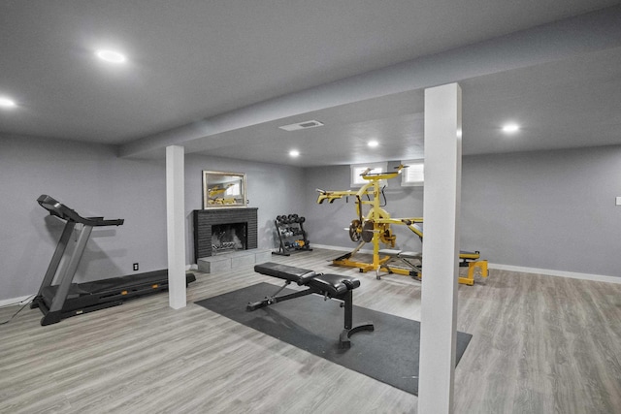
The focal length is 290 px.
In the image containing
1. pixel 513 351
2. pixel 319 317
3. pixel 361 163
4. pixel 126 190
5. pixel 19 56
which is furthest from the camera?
pixel 361 163

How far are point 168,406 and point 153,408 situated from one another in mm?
89

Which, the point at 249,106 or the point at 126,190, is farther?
the point at 126,190

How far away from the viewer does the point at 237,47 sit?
1637 millimetres

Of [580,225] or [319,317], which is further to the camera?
[580,225]

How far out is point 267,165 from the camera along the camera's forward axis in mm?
7160

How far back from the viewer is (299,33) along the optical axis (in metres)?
1.49

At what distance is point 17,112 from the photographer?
2811 mm

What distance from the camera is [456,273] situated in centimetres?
167

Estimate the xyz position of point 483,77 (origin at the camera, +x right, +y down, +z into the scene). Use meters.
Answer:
(0.94, -0.70, 1.57)

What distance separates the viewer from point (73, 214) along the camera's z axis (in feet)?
11.5

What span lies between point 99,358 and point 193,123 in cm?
244

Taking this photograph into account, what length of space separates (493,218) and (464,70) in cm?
497

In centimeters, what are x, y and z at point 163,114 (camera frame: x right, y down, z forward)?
(-150, -94, 295)

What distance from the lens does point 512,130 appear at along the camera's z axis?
3.60 meters

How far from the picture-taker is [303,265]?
5938 millimetres

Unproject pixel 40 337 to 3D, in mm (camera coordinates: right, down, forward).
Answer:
(-2693, 1306, 2881)

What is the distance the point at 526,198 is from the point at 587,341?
3.22m

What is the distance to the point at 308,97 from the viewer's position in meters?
2.26

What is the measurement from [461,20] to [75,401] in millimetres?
3266

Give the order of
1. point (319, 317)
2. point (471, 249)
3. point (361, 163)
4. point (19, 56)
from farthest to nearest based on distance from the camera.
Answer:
point (361, 163)
point (471, 249)
point (319, 317)
point (19, 56)

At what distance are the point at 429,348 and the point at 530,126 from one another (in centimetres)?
309
